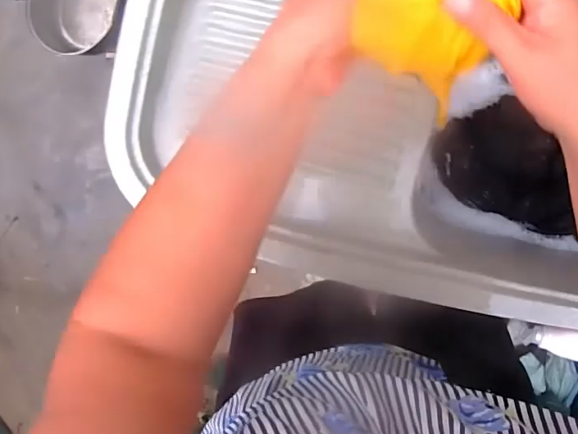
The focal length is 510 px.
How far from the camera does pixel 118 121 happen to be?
0.482 metres

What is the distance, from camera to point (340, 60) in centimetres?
34.4

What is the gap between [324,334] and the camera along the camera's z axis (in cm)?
80.8

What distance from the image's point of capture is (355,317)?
2.584 feet

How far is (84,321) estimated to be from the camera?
297mm

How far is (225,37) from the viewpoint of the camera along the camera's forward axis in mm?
497

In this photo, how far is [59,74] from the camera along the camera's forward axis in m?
1.547
